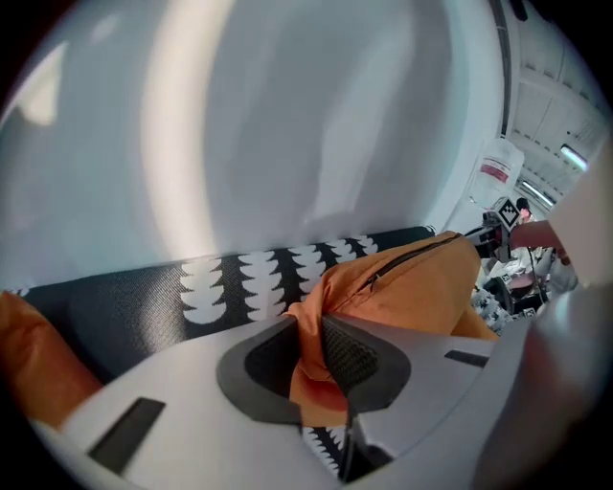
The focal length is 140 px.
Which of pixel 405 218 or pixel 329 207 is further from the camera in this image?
pixel 405 218

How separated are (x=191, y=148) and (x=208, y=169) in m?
0.025

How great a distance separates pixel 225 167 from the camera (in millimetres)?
118

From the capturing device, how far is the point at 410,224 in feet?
1.309

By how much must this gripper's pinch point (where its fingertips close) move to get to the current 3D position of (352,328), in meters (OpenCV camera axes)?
(0.018, -0.005, -0.034)

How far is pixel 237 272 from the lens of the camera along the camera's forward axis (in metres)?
0.161

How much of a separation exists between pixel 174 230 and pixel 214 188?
0.213 feet

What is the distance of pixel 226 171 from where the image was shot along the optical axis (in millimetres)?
121

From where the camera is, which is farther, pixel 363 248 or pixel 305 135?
pixel 363 248

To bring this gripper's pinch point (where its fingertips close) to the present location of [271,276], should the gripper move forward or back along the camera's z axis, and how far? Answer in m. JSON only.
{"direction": "forward", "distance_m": 0.063}

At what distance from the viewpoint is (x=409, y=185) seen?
0.277 m

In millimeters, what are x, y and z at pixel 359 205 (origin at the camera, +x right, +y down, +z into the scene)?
(89, -70, 238)

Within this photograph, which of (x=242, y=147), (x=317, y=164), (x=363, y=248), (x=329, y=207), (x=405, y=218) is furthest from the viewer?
(x=405, y=218)

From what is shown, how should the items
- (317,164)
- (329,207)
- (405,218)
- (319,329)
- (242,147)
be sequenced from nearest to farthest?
(319,329) < (242,147) < (317,164) < (329,207) < (405,218)

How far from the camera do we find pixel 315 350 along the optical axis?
0.296 feet

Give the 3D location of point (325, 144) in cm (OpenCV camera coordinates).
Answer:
(2.0, -11.9, 14.9)

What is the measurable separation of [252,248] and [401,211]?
0.353 metres

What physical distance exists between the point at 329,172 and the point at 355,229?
0.437 feet

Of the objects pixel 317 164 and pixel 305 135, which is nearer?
pixel 305 135

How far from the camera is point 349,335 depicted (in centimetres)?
6.9

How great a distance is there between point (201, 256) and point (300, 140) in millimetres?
178

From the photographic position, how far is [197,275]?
140 millimetres

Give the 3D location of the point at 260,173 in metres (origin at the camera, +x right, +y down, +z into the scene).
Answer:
(-0.050, -0.075, 0.138)

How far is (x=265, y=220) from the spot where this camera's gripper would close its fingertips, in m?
0.122

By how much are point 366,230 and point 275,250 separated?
0.195 meters

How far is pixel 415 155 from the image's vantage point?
228mm

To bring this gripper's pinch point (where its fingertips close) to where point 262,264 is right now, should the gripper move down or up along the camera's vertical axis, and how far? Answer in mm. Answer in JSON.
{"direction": "up", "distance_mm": 29}
